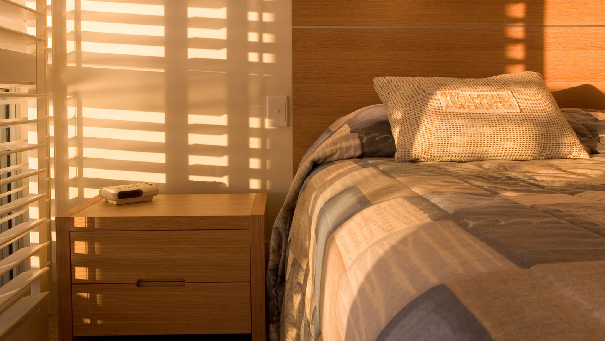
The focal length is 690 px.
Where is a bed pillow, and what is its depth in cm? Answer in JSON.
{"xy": [476, 118], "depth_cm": 173.0}
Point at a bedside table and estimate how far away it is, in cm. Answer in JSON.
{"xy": [162, 269], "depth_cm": 180.3}
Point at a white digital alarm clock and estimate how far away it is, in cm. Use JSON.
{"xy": [129, 193], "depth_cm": 194.5}
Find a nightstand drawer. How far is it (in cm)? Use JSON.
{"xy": [161, 256], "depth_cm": 180.0}
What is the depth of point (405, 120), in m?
1.763
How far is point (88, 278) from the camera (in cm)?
180.2
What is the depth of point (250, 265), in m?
1.810
